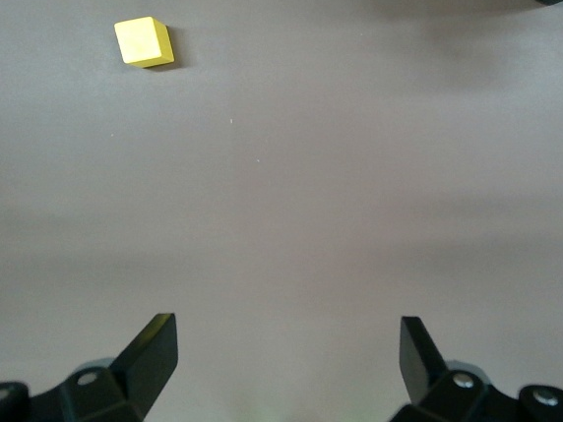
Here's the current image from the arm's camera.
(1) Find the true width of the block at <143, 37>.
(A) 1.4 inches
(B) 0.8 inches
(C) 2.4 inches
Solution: C
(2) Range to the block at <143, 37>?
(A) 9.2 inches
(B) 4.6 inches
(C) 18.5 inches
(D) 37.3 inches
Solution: C
